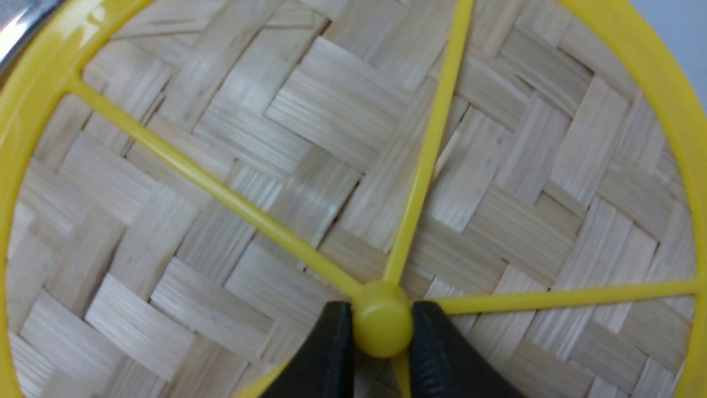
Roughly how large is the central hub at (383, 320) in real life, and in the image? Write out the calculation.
True size ~ 1.8 cm
Opposite edges: (383, 282), (383, 357)
Size in the image = 357 - 282 = 75 px
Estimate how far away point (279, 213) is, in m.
0.126
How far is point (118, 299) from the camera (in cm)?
12.4
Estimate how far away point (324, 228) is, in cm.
12.6
